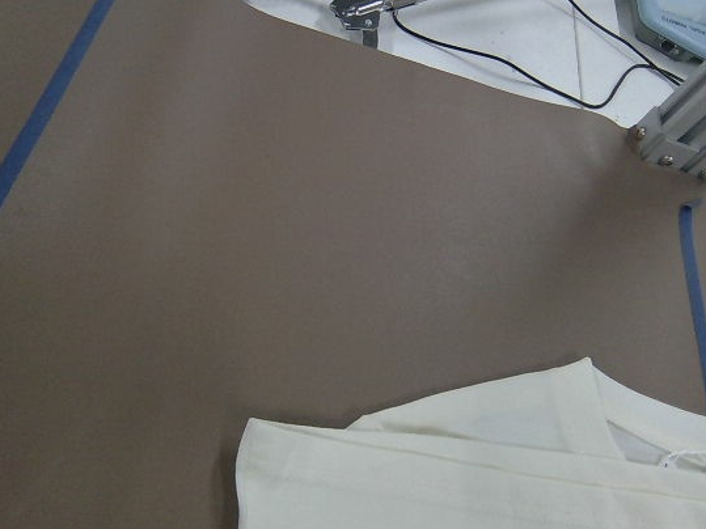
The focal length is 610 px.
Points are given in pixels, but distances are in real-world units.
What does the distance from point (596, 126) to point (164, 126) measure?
0.295 m

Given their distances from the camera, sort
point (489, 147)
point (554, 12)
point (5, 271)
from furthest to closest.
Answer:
1. point (554, 12)
2. point (489, 147)
3. point (5, 271)

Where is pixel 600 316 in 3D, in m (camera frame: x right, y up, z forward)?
(0.143, -0.030, 0.357)

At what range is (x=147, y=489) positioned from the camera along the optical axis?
0.807ft

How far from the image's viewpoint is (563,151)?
418mm

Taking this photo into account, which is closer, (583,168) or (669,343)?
(669,343)

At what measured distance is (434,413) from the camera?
297 mm

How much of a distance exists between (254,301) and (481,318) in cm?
12.3

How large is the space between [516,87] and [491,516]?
0.451 meters

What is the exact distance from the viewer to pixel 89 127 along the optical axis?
32.2 cm

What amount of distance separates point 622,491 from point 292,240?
0.208 m

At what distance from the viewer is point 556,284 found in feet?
1.179

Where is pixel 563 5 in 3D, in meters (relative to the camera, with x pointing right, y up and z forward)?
(0.241, 0.297, 0.706)

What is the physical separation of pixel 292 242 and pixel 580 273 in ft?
0.574

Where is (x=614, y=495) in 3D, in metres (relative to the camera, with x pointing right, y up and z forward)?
(0.128, -0.113, 0.303)

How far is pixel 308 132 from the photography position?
0.363 meters

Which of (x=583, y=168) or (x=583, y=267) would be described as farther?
(x=583, y=168)

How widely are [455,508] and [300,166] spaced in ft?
0.645

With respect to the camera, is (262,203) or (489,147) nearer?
(262,203)

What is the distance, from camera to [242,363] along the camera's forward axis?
28.3 centimetres

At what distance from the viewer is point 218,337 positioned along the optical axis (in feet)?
0.938

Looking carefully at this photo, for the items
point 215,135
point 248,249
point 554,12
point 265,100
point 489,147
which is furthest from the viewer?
point 554,12

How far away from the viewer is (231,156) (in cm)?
33.9
